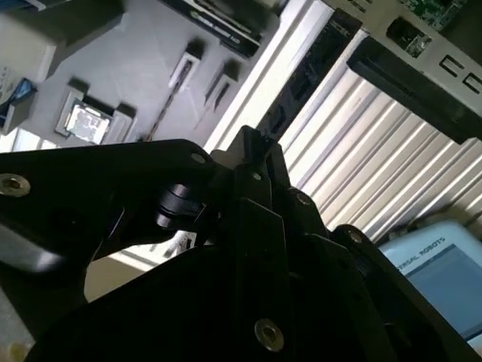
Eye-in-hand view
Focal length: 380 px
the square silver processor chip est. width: 35 mm
